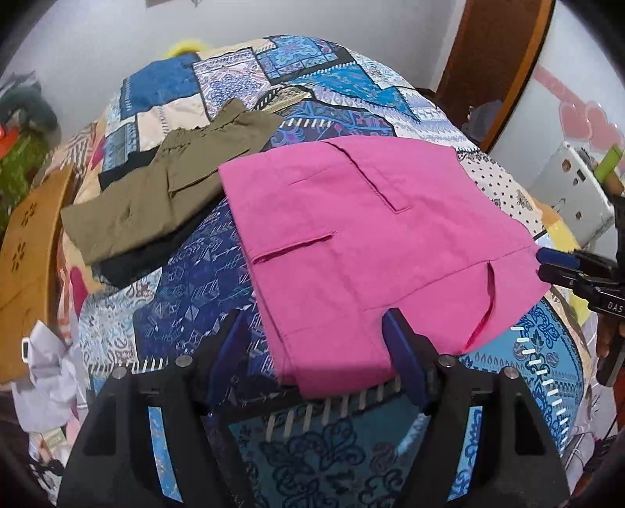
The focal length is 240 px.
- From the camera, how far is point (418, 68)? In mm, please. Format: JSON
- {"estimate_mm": 1557}
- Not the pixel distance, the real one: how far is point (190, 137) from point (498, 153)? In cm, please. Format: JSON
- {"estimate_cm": 155.6}
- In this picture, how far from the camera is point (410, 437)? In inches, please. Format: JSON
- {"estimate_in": 3.3}
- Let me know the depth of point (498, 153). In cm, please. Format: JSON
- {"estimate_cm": 104.1}
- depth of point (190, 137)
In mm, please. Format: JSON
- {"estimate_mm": 323}
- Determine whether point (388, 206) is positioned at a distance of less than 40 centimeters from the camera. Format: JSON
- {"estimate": true}
